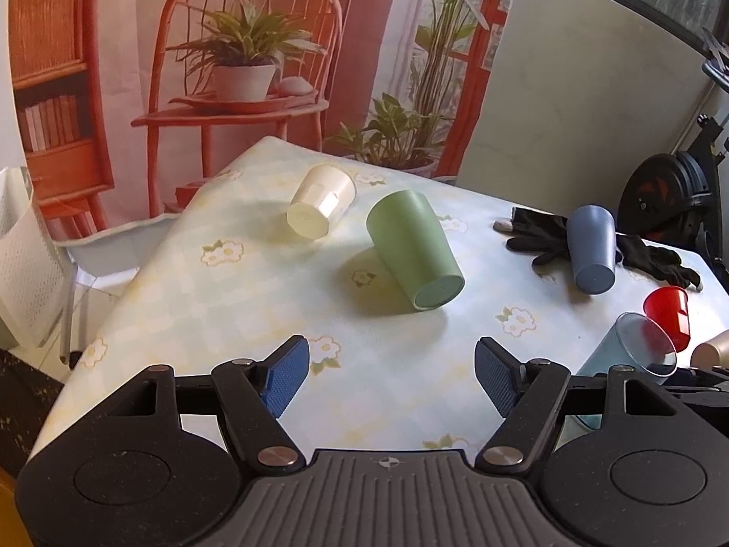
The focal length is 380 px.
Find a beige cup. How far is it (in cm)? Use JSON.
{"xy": [324, 194], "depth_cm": 37.0}
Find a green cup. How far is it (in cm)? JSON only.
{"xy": [407, 233], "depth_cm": 33.8}
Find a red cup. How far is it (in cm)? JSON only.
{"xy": [666, 305], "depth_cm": 35.4}
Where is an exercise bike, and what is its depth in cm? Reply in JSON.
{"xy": [671, 196], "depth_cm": 104.7}
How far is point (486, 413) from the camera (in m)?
0.272
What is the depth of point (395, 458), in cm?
6.0
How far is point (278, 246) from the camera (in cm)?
37.0
